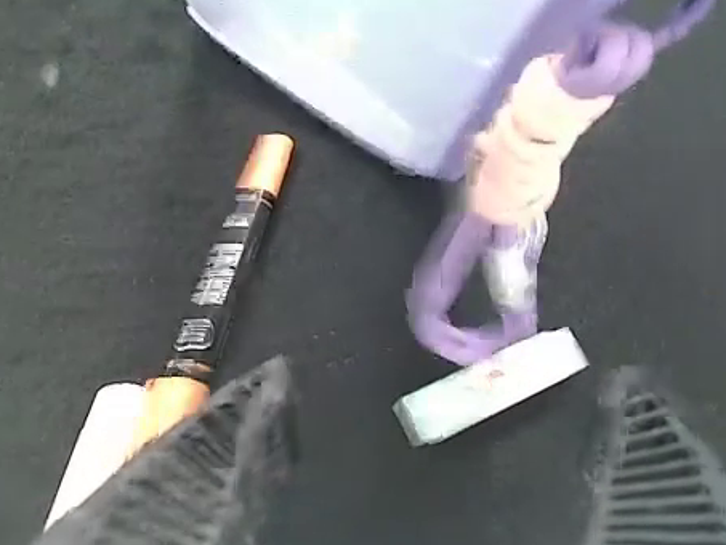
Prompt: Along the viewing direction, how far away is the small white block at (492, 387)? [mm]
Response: 235 mm.

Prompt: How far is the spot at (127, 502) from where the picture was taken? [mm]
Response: 96 mm.

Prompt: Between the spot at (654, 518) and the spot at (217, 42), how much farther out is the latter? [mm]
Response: 197 mm.

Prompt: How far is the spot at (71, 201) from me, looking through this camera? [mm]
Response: 251 mm.

